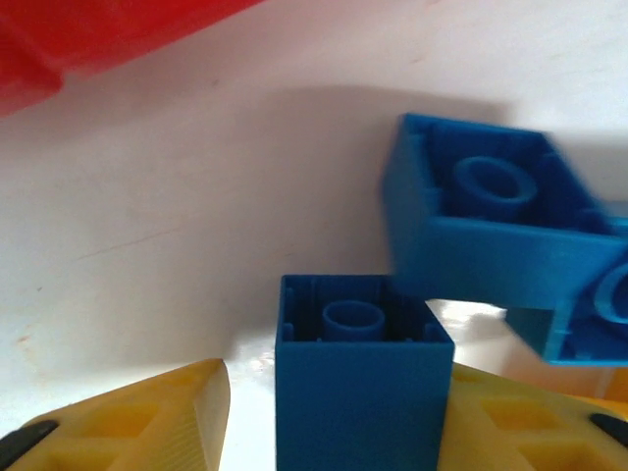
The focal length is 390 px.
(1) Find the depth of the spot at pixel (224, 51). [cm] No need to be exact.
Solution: The camera is 8 cm from the spot at pixel (224, 51).
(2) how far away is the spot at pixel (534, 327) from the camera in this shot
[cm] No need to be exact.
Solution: The depth is 8 cm.
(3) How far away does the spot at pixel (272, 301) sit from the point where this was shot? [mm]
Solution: That's 97 mm.
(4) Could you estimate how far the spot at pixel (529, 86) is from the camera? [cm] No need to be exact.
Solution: 9 cm from the camera.
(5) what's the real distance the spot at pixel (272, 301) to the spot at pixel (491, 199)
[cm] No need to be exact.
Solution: The distance is about 6 cm.
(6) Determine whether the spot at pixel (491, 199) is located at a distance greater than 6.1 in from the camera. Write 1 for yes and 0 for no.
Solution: 0
